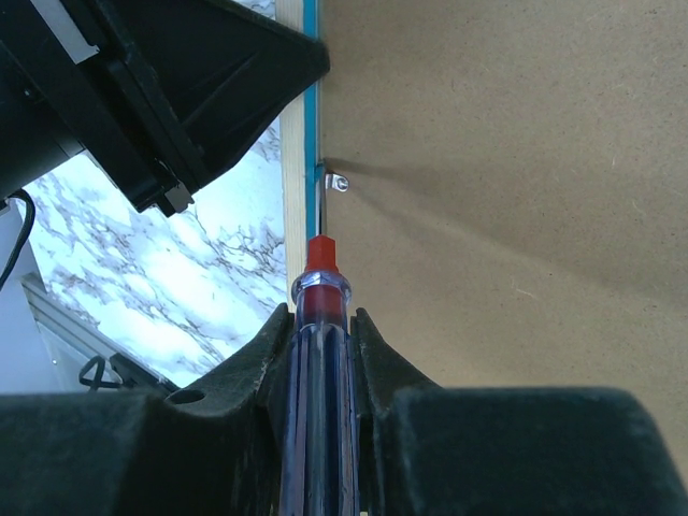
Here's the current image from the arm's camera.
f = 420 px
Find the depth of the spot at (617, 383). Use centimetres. Maybe 17.3 centimetres.
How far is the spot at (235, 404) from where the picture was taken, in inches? It's roughly 2.6 inches from the lens.
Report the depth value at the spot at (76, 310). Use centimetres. That's 49.6 centimetres.
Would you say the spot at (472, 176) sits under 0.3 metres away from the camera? Yes
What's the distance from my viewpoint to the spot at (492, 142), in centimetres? Around 16.1 centimetres.
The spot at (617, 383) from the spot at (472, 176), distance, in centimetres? It comes to 10.5 centimetres.
